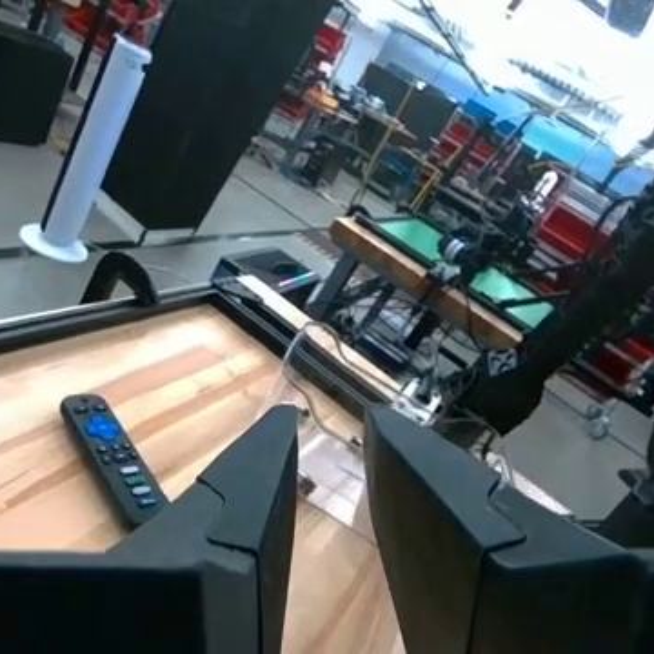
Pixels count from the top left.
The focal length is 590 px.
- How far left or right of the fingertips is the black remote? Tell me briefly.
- For the black remote: 6.0 inches left.
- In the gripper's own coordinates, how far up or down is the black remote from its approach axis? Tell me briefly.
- Approximately 7.4 inches down.
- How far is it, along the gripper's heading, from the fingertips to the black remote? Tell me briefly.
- Looks like 12.2 inches.
